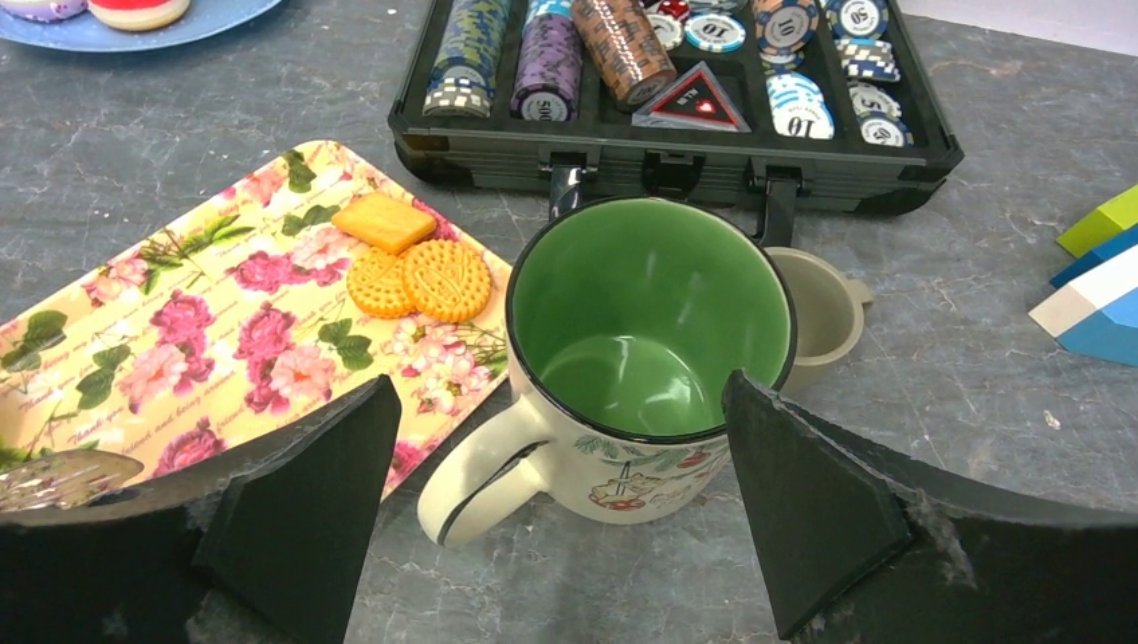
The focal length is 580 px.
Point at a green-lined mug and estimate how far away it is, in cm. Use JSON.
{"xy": [650, 307], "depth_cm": 27.8}
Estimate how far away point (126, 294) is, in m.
0.32
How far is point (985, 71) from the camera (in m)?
0.46
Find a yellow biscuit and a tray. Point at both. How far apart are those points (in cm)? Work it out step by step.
Yellow biscuit: at (444, 267), depth ≈ 31.1 cm
Tray: at (207, 338), depth ≈ 30.5 cm
Difference across the image ≈ 13.1 cm
Depth difference = 31.1 - 30.5 = 0.6 cm
Distance = √(difference across the image² + depth difference²) = √(13.1² + 0.6²) = 13.1 cm
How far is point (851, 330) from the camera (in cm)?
26.4
